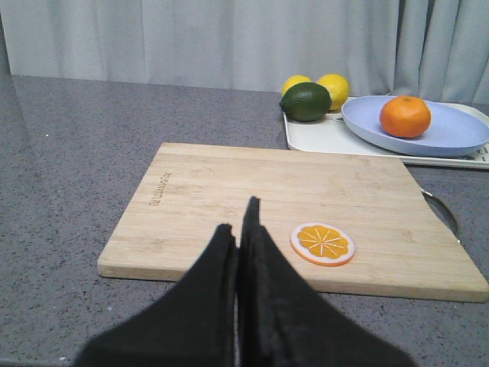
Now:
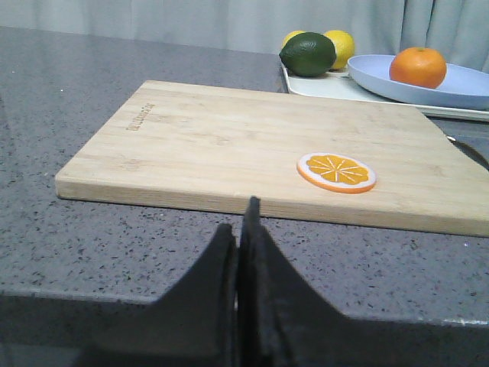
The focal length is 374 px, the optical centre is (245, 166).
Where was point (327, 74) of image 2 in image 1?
[324, 117]
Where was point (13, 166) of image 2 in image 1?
[61, 245]
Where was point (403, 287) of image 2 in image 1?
hidden
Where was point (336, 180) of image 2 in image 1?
[321, 254]
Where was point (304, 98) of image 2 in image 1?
[300, 154]
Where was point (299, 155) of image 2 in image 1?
[293, 226]
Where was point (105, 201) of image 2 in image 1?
[137, 278]
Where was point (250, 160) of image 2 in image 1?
hidden
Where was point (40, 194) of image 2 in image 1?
[85, 273]
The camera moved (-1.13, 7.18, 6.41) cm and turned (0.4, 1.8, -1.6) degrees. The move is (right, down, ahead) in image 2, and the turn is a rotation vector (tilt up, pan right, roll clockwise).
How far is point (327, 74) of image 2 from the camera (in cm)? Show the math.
Same point in image 1: (324, 117)
Lens distortion: small
Corrected for the turn = (324, 117) rotated by (-0.4, -1.8, 1.6) degrees = (313, 122)
Parallax in y = 122 − 74 = 48 px
Pixels from centre = 122 − 166 = -44 px
Depth = (focal length × move down − pixels from centre × move ahead) / parallax = (374 × 7.18 − (-44) × 6.41) / 48 = (2685.32 − (-282.04)) / 48 = 2967.36 / 48 = 61.8 cm
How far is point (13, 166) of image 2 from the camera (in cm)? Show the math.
Same point in image 1: (61, 245)
Lens distortion: small
Corrected for the turn = (61, 245) rotated by (-0.4, -1.8, 1.6) degrees = (44, 244)
Parallax in y = 244 − 166 = 78 px
Pixels from centre = 244 − 166 = 78 px
Depth = (focal length × move down − pixels from centre × move ahead) / parallax = (374 × 7.18 − 78 × 6.41) / 78 = (2685.32 − 499.98) / 78 = 2185.34 / 78 = 28.0 cm
